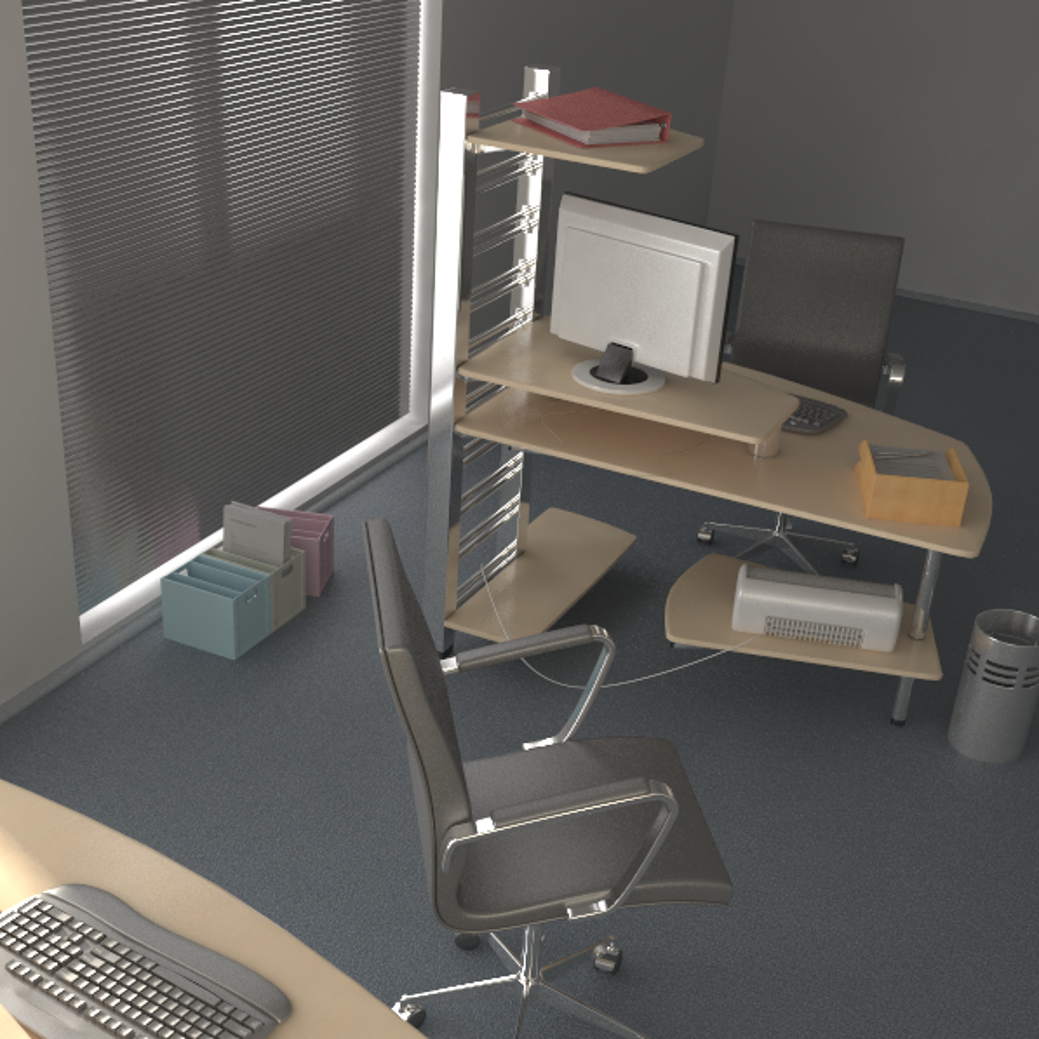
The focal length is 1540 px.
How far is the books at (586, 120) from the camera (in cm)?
383.7
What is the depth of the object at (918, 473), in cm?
384.6
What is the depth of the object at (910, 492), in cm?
387.5
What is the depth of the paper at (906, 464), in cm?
385.6
